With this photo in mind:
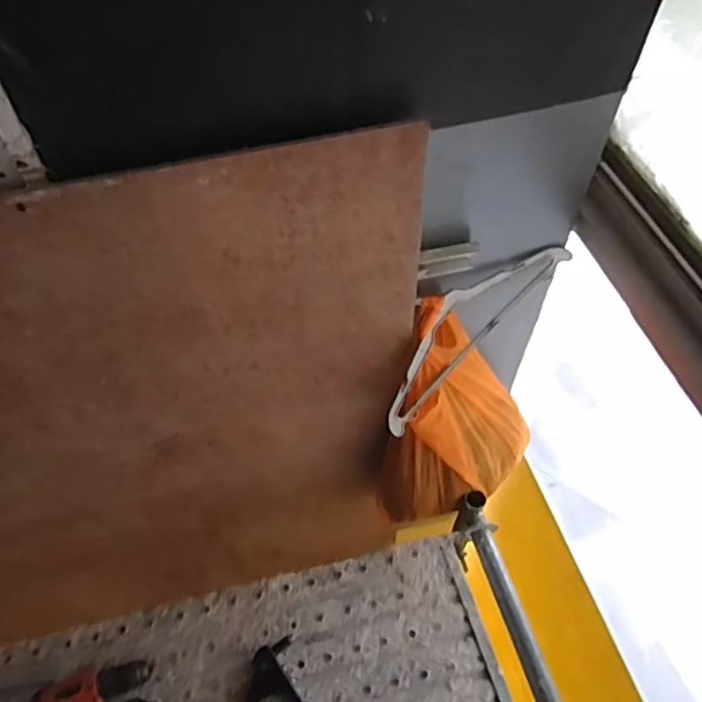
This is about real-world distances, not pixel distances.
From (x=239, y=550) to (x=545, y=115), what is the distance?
111.9cm

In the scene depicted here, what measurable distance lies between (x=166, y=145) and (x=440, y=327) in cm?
53.6

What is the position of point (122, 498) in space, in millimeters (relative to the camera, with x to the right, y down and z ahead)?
(-457, 294, 1163)

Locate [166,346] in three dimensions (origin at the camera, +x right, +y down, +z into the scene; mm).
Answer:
(-282, -5, 903)

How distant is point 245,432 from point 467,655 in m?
0.57

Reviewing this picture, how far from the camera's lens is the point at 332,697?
3.322ft

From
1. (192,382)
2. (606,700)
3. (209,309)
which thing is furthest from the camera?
(606,700)

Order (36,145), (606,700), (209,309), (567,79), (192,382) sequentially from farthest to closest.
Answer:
1. (606,700)
2. (192,382)
3. (209,309)
4. (567,79)
5. (36,145)

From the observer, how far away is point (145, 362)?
91.5 cm

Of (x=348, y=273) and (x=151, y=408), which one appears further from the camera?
(x=151, y=408)

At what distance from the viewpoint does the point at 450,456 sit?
1.13 meters

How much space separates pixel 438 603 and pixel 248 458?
1.515ft

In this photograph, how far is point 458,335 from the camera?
41.62 inches

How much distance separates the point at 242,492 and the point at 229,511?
0.233 ft

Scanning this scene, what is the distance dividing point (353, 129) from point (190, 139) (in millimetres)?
192

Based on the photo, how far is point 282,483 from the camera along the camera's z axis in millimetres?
1320

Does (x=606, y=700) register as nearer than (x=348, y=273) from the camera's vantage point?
No

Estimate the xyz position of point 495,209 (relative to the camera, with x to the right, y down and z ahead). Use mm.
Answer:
(209, -205, 909)

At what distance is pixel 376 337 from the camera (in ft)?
3.28

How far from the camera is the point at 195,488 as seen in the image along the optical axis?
4.026 feet

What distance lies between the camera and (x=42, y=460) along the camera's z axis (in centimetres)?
102.4

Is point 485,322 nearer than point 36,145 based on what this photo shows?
No

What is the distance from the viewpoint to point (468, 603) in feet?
3.64
